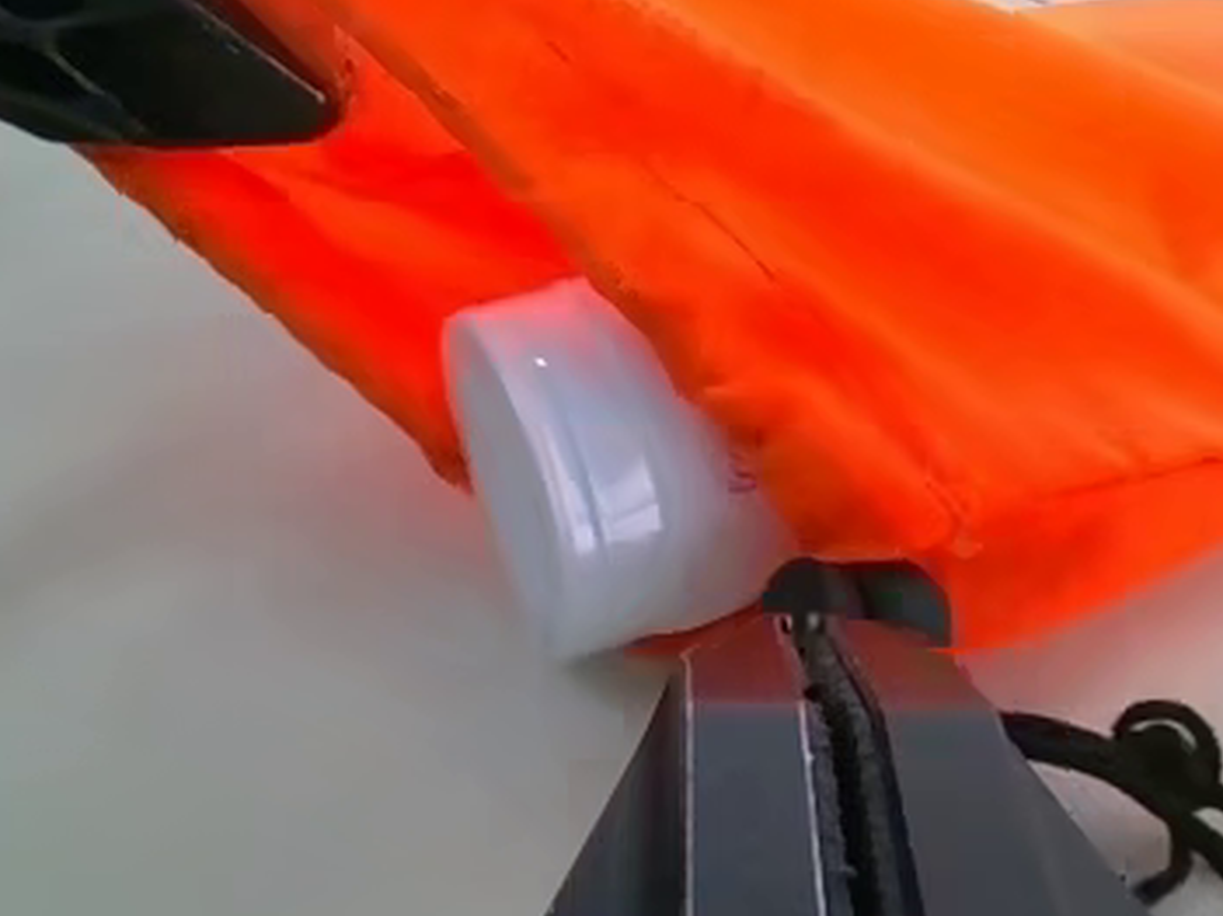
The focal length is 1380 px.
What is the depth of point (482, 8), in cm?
13.3
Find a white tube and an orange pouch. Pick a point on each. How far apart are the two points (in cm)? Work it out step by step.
White tube: pixel (580, 485), depth ≈ 13.3 cm
Orange pouch: pixel (956, 242), depth ≈ 14.7 cm
Difference across the image ≈ 4.8 cm
Depth difference = 14.7 - 13.3 = 1.4 cm
Distance = sqrt(difference across the image^2 + depth difference^2) = sqrt(4.8^2 + 1.4^2) = 5.0 cm
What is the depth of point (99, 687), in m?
0.162
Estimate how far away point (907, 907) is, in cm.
6.4
